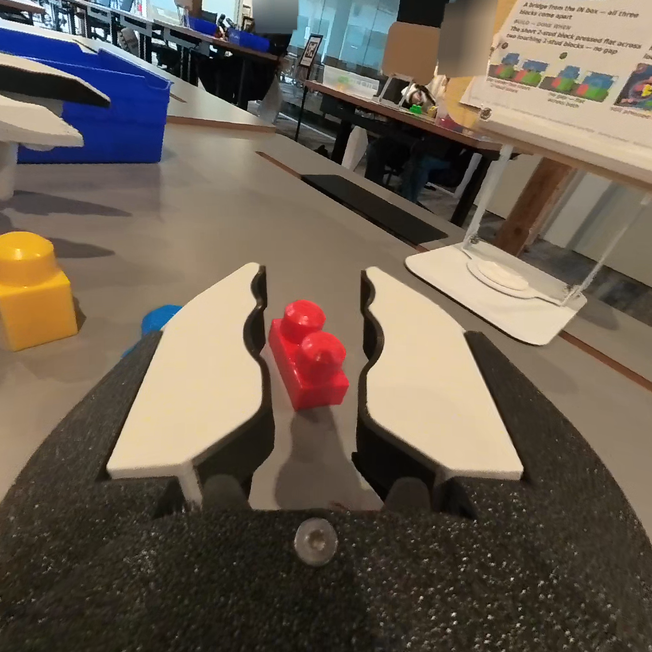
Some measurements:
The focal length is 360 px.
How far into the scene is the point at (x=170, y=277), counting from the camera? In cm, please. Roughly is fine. Roughly 28 cm.
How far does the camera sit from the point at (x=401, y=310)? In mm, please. 101 mm.
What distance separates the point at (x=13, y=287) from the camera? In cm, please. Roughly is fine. Somewhere near 17 cm.
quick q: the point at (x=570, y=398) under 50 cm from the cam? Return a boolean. true
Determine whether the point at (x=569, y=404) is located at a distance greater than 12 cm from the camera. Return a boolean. true
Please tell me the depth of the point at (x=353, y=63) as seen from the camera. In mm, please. Maybe 4342 mm.
